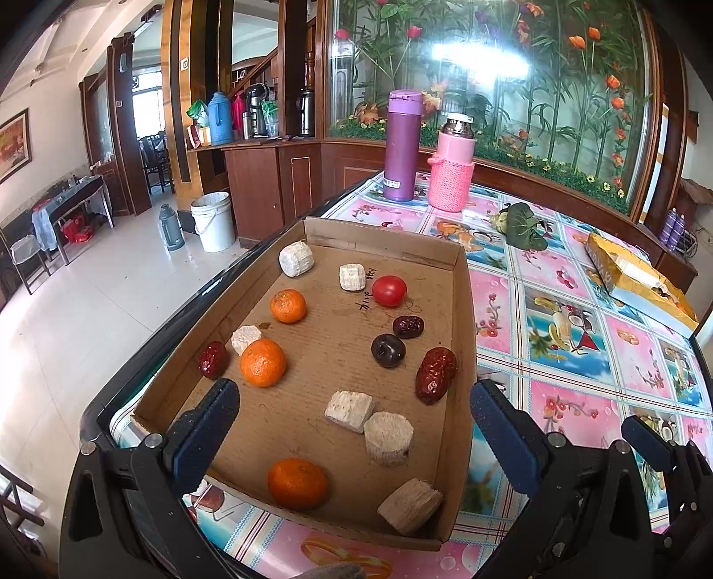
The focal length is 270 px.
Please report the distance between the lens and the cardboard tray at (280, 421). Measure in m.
about 0.176 metres

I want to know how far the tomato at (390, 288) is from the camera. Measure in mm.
about 254 millimetres

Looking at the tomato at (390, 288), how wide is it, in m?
about 0.033 metres

